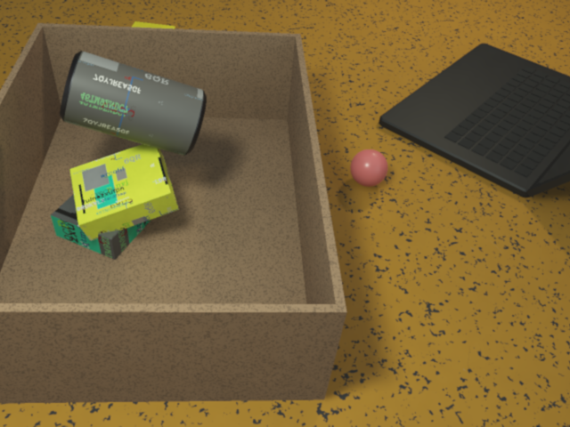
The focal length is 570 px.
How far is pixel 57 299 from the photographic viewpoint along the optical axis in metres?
0.511

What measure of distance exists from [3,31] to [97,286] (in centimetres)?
54.7

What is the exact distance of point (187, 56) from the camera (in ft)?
2.205

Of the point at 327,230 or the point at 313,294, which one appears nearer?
the point at 327,230

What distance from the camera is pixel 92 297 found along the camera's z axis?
51.6 centimetres

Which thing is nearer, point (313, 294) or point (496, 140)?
point (313, 294)

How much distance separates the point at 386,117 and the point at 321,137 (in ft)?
0.309

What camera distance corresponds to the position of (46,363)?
404mm

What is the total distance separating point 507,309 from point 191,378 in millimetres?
310

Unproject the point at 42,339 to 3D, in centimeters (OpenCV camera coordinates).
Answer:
(-16.5, 8.6, 38.4)

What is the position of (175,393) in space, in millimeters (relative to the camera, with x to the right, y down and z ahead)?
(-86, 142, 444)

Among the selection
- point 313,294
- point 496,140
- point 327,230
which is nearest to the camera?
point 327,230

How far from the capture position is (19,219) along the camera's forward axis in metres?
0.573

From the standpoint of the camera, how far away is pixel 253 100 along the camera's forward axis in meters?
0.720

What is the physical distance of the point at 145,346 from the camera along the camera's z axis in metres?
0.396

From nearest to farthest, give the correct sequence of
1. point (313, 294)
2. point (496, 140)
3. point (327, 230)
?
1. point (327, 230)
2. point (313, 294)
3. point (496, 140)

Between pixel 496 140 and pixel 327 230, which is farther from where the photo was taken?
pixel 496 140

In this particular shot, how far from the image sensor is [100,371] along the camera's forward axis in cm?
41.6

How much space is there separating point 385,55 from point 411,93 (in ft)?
0.365

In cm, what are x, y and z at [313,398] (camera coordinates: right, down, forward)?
(2.3, 15.0, 46.1)

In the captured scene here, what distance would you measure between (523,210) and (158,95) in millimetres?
425

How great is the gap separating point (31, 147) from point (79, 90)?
0.520ft

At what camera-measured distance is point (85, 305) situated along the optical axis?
1.210 feet
